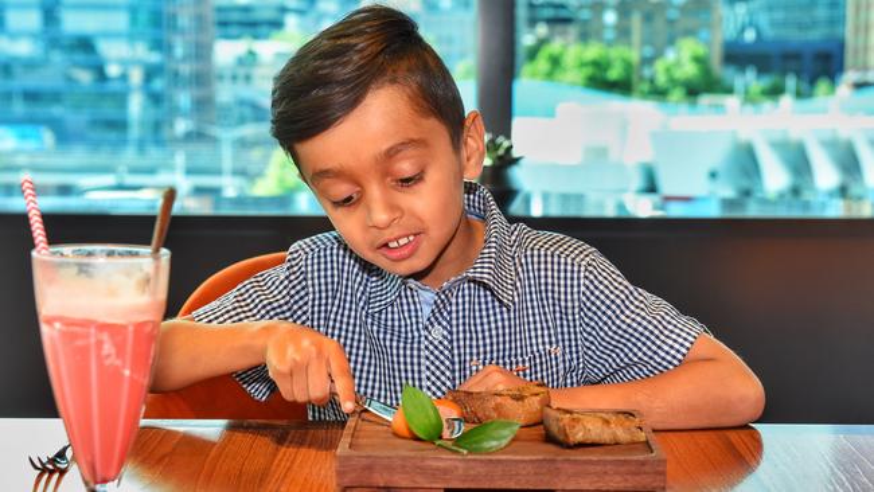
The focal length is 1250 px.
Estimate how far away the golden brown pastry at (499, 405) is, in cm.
125.0
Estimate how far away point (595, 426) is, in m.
1.15
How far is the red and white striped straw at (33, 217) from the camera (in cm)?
107.2
